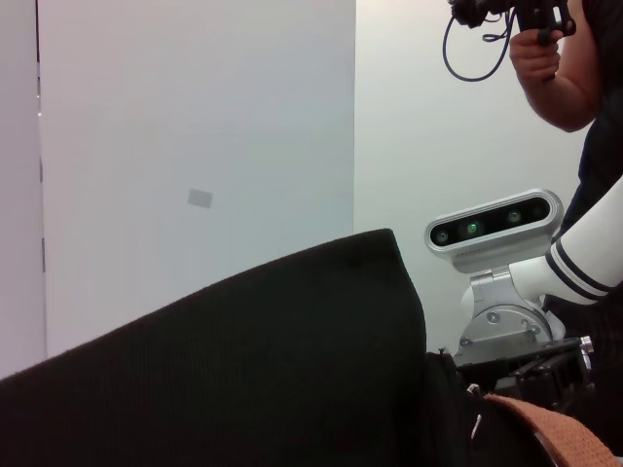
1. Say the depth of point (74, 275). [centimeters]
I'd estimate 76.7 centimeters.
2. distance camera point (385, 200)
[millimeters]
Roughly 1975 millimeters from the viewpoint.
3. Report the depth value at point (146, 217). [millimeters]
Its depth is about 767 millimeters.
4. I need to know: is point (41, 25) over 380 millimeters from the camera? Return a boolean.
true
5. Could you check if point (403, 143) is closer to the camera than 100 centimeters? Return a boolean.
false
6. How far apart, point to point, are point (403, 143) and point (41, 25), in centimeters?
Close to 138.1 centimeters.
